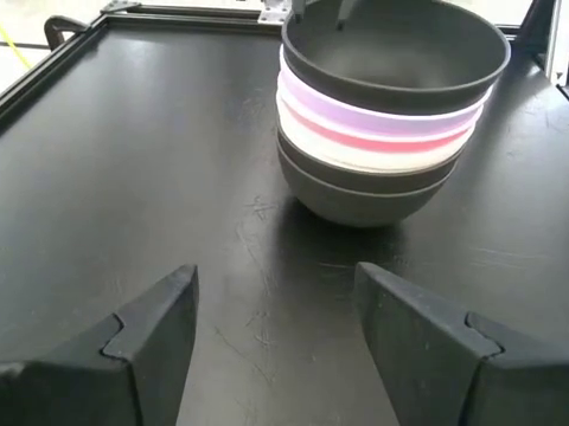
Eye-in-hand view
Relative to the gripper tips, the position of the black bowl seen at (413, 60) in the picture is higher.
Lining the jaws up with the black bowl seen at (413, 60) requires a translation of 13.2 cm right and 7.0 cm up.
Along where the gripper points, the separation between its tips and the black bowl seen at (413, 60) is 25.1 cm.
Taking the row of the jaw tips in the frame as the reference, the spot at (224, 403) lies below it.
